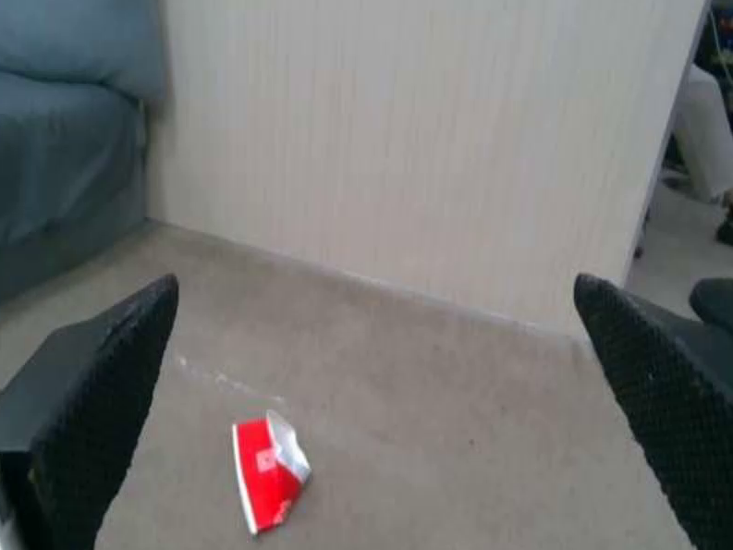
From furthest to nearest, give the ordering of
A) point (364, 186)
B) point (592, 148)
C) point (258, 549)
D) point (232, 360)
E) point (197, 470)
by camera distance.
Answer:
1. point (364, 186)
2. point (592, 148)
3. point (232, 360)
4. point (197, 470)
5. point (258, 549)

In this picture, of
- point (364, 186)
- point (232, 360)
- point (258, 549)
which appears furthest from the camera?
point (364, 186)

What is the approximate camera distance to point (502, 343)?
3.430 ft

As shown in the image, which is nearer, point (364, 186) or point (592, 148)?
point (592, 148)

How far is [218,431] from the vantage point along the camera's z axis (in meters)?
0.71

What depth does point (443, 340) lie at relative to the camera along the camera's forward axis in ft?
3.33

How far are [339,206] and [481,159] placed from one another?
34.6 centimetres

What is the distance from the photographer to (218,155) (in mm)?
1167

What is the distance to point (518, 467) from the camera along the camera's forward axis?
0.75 meters

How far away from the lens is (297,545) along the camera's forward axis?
0.58 m

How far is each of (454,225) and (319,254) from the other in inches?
13.84

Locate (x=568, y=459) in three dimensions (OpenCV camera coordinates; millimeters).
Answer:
(344, 238, 789)

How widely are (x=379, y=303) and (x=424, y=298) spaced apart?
126 mm

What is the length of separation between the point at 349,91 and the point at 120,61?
53.7cm

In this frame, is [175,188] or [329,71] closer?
[329,71]

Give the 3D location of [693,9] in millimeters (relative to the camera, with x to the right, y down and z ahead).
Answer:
(577, -353, 841)

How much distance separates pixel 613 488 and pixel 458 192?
53.7 centimetres

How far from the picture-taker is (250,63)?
42.06 inches

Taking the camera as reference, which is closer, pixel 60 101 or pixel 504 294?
pixel 60 101

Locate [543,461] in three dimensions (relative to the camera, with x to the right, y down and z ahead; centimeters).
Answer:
(29.6, 23.6, 77.5)

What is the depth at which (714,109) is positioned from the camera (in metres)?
1.84

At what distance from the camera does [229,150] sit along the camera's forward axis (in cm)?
115.3

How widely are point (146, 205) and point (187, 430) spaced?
0.73 metres
